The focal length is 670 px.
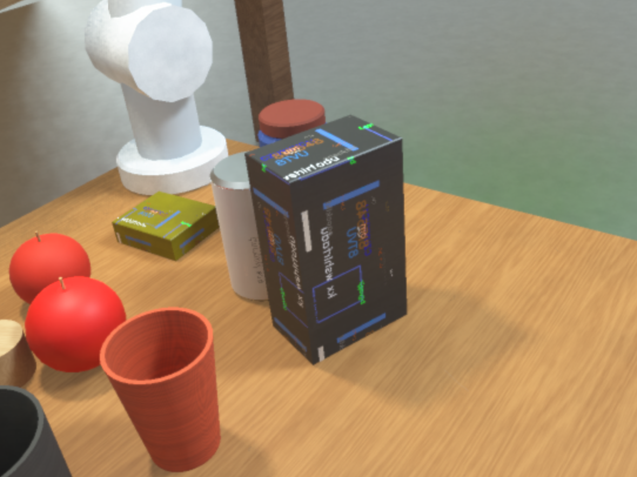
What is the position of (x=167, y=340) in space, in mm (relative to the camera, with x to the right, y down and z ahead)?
(-105, 70, 466)

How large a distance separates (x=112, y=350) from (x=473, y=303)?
0.30m

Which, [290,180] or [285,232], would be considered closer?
[290,180]

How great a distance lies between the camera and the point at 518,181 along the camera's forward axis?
2.13 meters

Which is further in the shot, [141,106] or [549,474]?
[141,106]

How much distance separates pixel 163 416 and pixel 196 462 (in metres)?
0.06

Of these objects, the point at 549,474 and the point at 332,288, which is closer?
the point at 549,474

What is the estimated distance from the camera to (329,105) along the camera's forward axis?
9.245ft

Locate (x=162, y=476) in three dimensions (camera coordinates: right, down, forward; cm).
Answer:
(-10.5, 16.1, 45.6)

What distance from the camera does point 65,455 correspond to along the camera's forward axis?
18.85 inches

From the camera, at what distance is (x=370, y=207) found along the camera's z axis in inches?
19.51

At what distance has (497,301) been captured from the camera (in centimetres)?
57.8

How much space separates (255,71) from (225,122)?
16.81 inches

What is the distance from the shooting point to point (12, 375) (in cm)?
53.2

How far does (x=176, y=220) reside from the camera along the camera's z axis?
2.266 ft

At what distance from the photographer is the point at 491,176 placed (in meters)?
2.17

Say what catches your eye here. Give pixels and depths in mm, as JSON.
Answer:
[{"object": "box", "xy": [166, 224], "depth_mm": 685}, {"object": "cup", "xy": [174, 400], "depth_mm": 412}]

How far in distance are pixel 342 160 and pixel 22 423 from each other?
274mm
